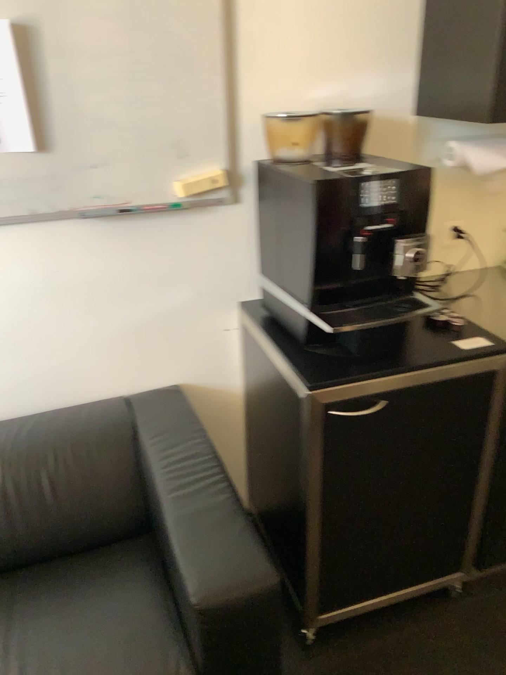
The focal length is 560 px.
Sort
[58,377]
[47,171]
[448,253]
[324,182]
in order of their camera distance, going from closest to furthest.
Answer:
[324,182] < [47,171] < [58,377] < [448,253]

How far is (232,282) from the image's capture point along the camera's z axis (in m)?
1.79

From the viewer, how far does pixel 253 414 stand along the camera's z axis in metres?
2.00

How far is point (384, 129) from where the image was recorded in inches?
69.0

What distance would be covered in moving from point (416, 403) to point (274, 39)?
1061 millimetres

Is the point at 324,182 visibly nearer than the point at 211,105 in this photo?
Yes

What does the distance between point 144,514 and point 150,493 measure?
16 cm

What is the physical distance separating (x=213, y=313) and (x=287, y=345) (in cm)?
35

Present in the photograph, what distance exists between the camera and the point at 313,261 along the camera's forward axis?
1338 mm

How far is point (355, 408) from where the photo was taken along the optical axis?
141 cm

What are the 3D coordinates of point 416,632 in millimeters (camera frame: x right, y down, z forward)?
(504, 927, 1711)

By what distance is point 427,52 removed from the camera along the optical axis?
1.66 m

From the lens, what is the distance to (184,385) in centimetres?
189

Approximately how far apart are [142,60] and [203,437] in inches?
41.7

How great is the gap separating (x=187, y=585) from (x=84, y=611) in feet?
1.21

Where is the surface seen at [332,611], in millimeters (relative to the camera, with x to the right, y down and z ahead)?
(242, 850, 1687)

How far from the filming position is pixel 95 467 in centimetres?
158

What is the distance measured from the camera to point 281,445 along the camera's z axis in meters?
2.09

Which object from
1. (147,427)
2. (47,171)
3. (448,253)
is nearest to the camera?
(47,171)

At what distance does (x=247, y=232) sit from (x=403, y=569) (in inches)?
45.8

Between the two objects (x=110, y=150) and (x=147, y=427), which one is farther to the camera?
(x=147, y=427)

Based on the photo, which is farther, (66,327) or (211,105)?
(66,327)

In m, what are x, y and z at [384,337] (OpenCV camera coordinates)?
(0.36, 0.02, 1.50)
